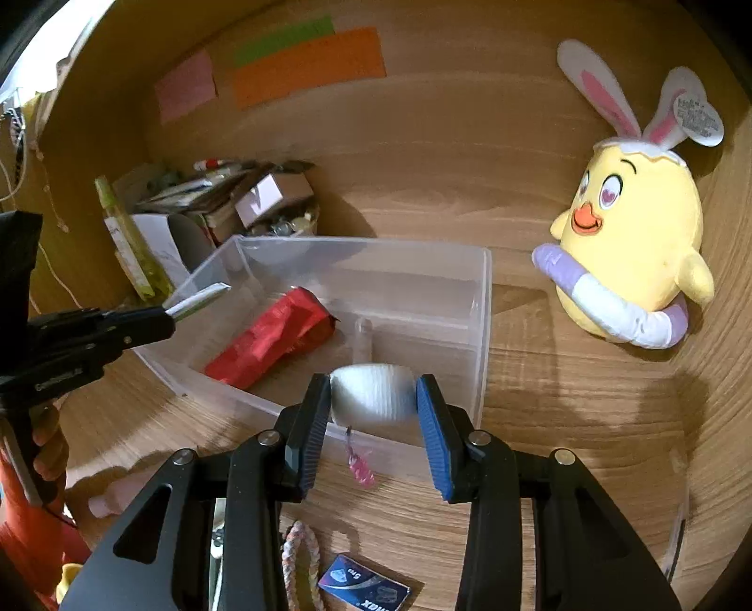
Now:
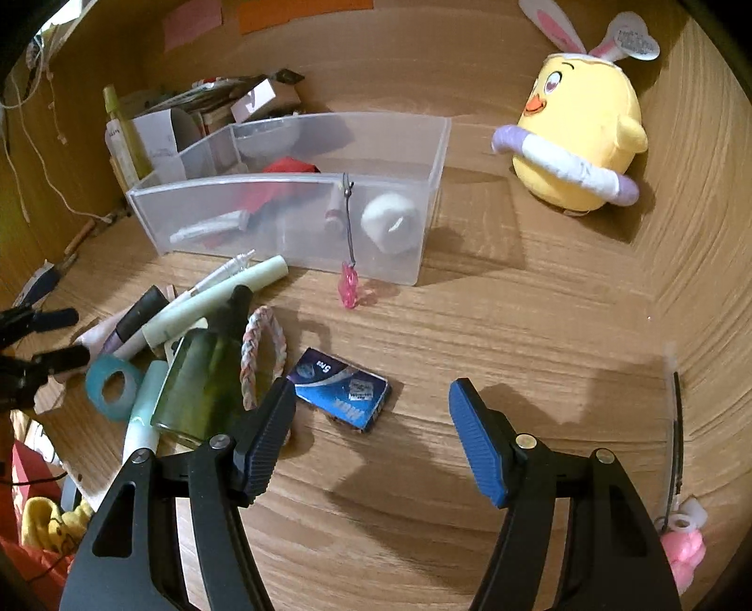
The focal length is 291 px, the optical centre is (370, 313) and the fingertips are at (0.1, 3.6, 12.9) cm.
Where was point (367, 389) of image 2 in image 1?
[392, 594]
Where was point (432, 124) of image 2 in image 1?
[469, 257]
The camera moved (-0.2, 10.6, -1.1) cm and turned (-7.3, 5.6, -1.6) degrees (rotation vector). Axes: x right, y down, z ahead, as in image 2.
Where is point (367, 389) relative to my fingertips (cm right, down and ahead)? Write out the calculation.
Match in image 1: (392, 594)
Lens distortion: too large to triangulate
Depth by eye ≈ 13.4 cm
Right of the camera = (x - centre x) · depth / focal length = (367 - 370) · 13.4 / 291 = -0.1 cm
Down from the camera = (y - centre y) · depth / focal length = (389 - 313) · 13.4 / 291 = 3.5 cm
From the fingertips = (right, down, depth) - fingertips = (-0.1, 3.5, 13.4) - (0.1, 3.6, 12.9) = (-0.2, -0.1, 0.5) cm
Would the fingertips close on that exact spot? yes
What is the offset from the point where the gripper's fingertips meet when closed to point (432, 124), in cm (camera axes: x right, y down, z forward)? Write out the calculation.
Match in image 1: (469, 257)
Lens distortion: too large to triangulate
Depth by eye ≈ 22.5 cm
Right of the camera ≈ 5.7 cm
Down from the camera ≈ -17.5 cm
From the fingertips = (right, down, depth) - fingertips = (5.7, -17.5, 22.5) - (0.1, 3.6, 12.9) = (5.6, -21.1, 9.6) cm
Would the fingertips close on that exact spot? no
